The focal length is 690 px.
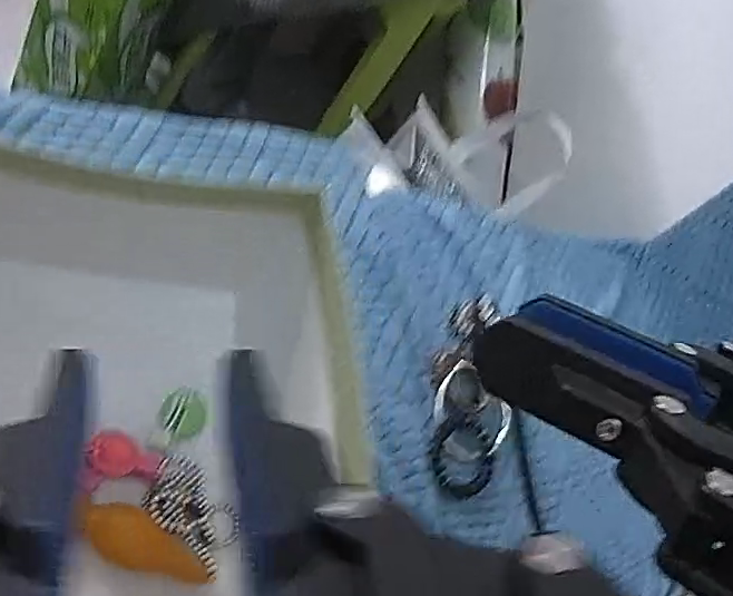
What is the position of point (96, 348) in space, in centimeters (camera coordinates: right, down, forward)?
(-13.3, 2.7, 32.5)

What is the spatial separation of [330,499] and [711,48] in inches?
31.46

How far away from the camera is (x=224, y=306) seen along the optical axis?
1.230 ft

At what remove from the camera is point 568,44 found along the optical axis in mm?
865

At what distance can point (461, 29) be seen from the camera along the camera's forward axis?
907 millimetres

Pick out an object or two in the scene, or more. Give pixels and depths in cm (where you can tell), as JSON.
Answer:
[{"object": "dark band", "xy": [460, 428]}, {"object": "silver chain", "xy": [181, 490]}, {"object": "shallow white box", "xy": [297, 264], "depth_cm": 30.9}]

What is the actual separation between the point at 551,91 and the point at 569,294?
0.411 m

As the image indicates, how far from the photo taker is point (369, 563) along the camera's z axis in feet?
0.242

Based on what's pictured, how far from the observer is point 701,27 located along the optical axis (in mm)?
703

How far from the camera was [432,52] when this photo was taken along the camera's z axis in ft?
3.088

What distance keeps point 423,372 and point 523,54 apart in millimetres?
650

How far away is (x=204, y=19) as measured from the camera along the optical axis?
81.4cm

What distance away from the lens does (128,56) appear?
2.678 feet

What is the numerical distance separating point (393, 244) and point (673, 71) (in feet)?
1.641

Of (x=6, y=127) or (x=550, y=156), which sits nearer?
(x=6, y=127)

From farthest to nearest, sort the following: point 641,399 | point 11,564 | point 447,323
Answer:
point 447,323 → point 641,399 → point 11,564

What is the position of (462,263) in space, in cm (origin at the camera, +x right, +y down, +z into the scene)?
(7.2, -2.4, 50.7)

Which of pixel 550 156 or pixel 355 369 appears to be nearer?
pixel 355 369
